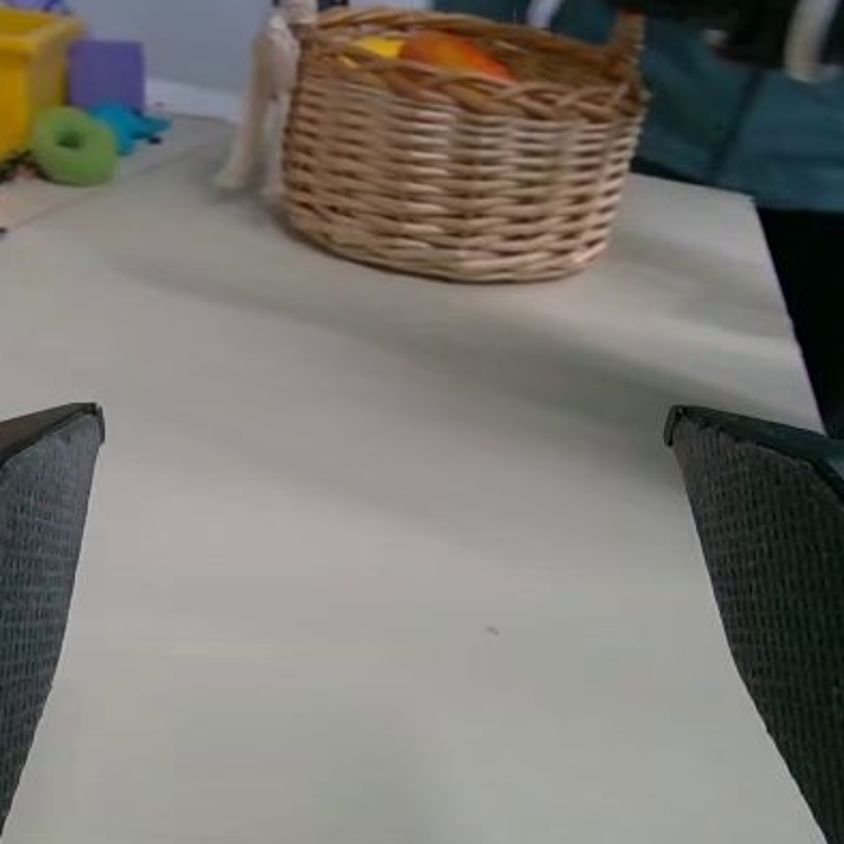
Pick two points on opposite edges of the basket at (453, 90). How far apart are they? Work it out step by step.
Actual size ≈ 20.7 cm
Endpoints: (267, 34), (636, 146)
Size in pixels = √((636 − 267)² + (146 − 34)²) = 386 px
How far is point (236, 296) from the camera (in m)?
0.39
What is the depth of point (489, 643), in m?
0.21
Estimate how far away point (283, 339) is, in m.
0.35
